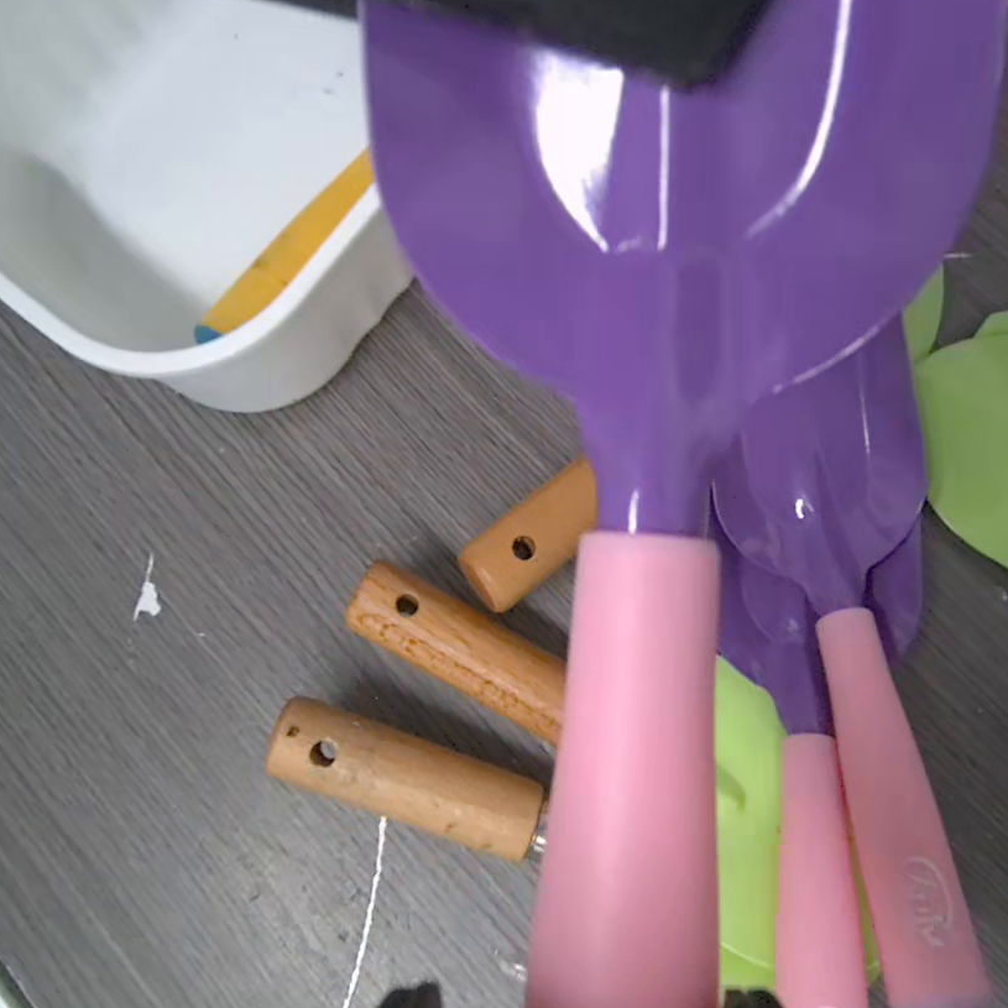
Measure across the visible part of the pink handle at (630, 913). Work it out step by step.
True span ≈ 1.8 cm
Edge pixels: (535, 909), (716, 918)
Apparent span = √((716 − 535)² + (918 − 909)²) = 181 px
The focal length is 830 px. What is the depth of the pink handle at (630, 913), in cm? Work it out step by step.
Distance = focal length × true span ÷ apparent span = 830 × 1.8 ÷ 181 = 8.3 cm
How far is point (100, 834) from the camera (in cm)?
26.5
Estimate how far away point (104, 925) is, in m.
0.260
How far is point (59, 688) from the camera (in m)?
0.275
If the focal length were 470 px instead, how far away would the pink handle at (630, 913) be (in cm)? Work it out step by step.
Distance = focal length × true span ÷ apparent span = 470 × 1.8 ÷ 181 = 4.7 cm
